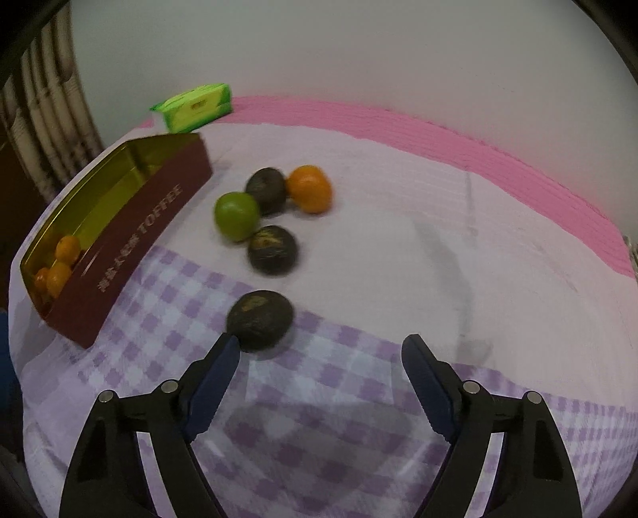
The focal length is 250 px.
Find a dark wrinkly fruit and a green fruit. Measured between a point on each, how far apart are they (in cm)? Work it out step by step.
Dark wrinkly fruit: at (273, 250), depth: about 16.0 cm
Green fruit: at (235, 209), depth: about 16.6 cm
Offset in the image plane: about 4.3 cm
Depth offset = 16.6 - 16.0 = 0.6 cm
Distance = sqrt(offset in the image plane^2 + depth offset^2) = sqrt(4.3^2 + 0.6^2) = 4.3 cm
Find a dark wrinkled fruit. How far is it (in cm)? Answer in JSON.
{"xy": [260, 319], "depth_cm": 12.3}
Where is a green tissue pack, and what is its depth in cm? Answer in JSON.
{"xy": [184, 112], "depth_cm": 29.9}
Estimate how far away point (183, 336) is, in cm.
14.3
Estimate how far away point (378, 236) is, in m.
0.19
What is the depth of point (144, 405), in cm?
5.4
